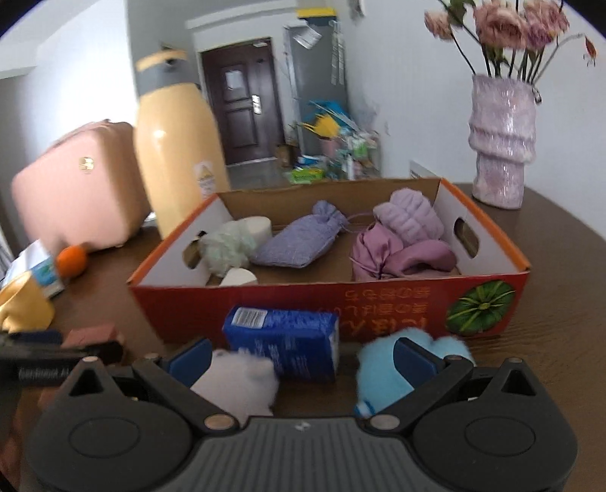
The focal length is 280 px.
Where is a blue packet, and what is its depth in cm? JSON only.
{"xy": [299, 340], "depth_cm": 17.4}
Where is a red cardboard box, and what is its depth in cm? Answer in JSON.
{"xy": [474, 303], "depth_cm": 18.1}
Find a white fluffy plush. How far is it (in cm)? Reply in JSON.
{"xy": [241, 383], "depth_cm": 15.6}
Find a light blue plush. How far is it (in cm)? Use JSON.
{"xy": [381, 385], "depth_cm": 15.6}
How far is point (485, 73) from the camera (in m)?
0.566
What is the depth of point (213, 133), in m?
0.383
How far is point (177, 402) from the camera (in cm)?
6.6
